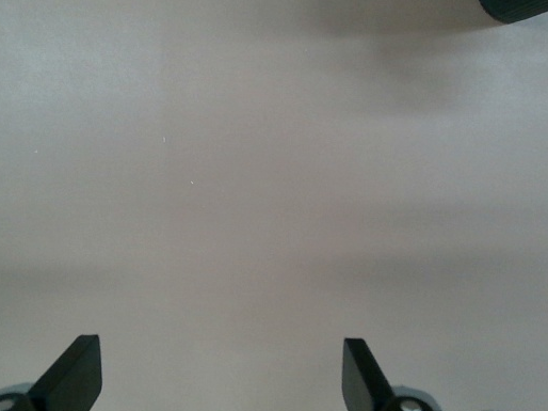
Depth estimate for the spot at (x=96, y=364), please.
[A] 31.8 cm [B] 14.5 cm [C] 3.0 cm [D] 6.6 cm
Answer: B
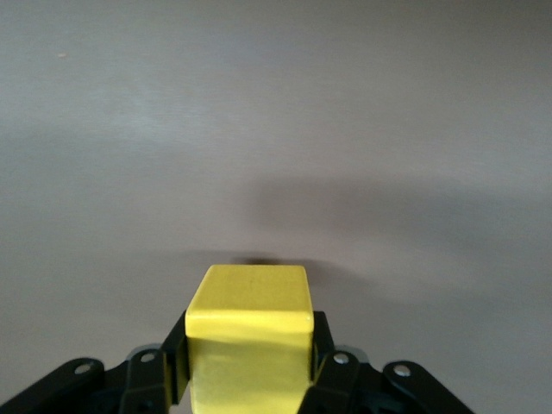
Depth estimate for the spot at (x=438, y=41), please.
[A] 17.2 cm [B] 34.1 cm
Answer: A
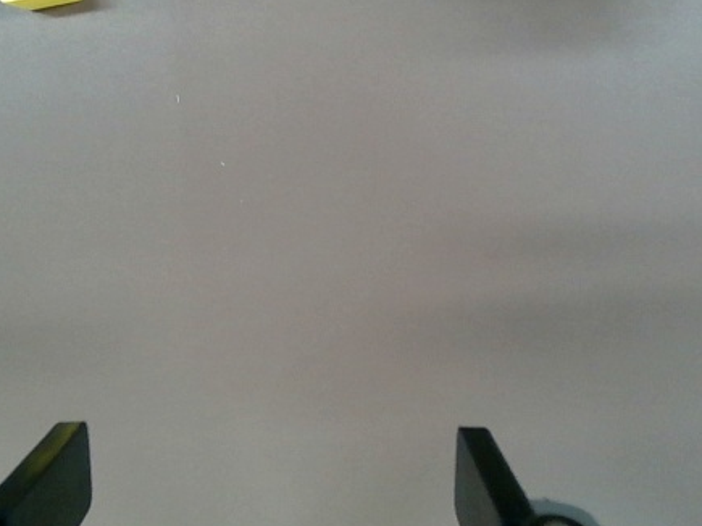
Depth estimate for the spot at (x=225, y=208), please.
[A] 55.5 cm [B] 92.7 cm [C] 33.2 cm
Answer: A
